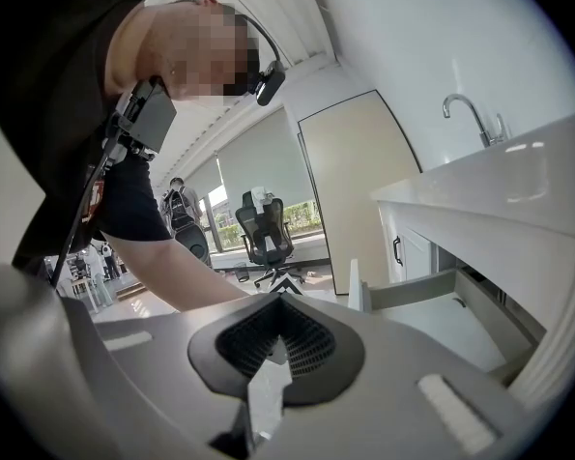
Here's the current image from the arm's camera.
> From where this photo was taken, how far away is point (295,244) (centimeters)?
214.4 centimeters.
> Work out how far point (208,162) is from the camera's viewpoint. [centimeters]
290.7 centimeters.
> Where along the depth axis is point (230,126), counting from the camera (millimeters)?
2229 millimeters.
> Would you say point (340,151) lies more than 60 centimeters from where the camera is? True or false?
True.
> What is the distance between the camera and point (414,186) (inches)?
7.9 inches.
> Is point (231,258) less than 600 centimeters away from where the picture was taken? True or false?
True.
